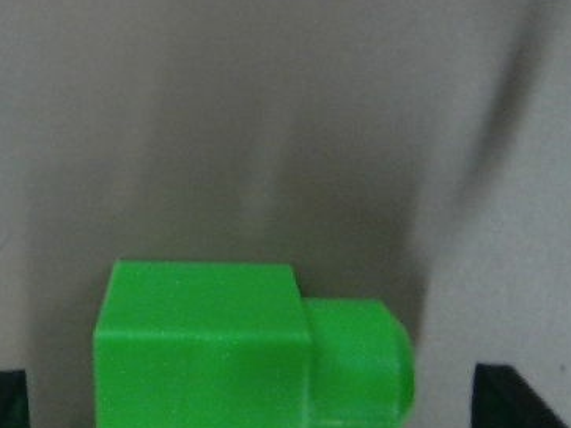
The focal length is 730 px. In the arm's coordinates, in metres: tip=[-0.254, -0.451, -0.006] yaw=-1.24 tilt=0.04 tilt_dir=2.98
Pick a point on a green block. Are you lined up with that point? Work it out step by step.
Green block: pixel (228, 373)
Spot straight below the gripper: (245, 384)
Gap right in the image ≈ -0.004 m
Gap up in the image ≈ 0.019 m
Image right, in the arm's axes = (cos(yaw), sin(yaw)) = (cos(-1.24), sin(-1.24)) = (0.325, -0.946)
Image up, in the arm's axes = (-sin(yaw), cos(yaw)) = (0.946, 0.325)
Move = gap right × image right + gap up × image up = -0.004 × (0.325, -0.946) + 0.019 × (0.946, 0.325) = (0.017, 0.010) m
Target = tip + move = (-0.254, -0.451) + (0.017, 0.010) = (-0.237, -0.441) m
Length of the move = √(0.017² + 0.010²) = 0.01972 m
Lined up (within 0.02 m)? 0.01972 < 0.02, so yes
